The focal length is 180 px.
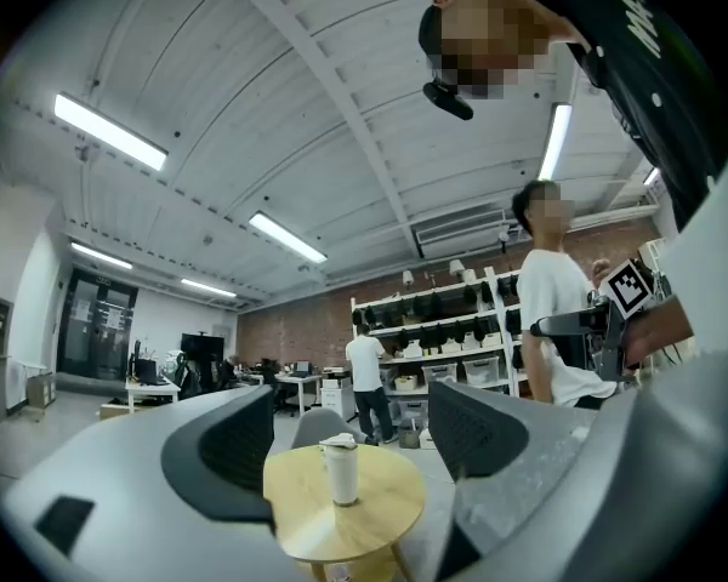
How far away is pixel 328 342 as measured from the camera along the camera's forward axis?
3.699m

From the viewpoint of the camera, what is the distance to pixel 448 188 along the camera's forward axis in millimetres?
2100

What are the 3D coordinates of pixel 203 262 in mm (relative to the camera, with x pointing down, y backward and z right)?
(-566, -2905, -3137)

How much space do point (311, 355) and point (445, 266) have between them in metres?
3.245

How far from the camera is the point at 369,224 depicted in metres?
2.694

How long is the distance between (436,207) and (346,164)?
4.705ft

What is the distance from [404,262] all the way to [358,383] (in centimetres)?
227.6

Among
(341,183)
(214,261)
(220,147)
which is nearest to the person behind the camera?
(220,147)

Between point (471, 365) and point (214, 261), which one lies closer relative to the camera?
point (471, 365)

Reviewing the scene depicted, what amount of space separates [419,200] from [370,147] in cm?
113.7

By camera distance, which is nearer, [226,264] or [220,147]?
[220,147]

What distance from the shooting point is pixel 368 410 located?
2.102 metres

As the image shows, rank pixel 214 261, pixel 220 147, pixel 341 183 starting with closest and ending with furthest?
pixel 220 147
pixel 341 183
pixel 214 261

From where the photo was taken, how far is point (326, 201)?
2.160 metres

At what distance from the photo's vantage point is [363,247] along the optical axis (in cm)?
326.8

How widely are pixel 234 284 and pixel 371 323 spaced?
11.647ft

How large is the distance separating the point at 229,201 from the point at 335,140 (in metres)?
1.487

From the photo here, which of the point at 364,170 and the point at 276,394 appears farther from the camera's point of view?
the point at 276,394

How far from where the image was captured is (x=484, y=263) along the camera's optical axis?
2.852 metres

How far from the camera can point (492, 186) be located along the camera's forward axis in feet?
6.655

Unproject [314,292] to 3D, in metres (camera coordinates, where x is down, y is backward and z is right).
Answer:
(0.042, -4.131, -1.120)

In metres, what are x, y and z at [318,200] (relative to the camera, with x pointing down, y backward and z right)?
(-1.126, -2.125, -0.560)

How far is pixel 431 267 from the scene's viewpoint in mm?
3252
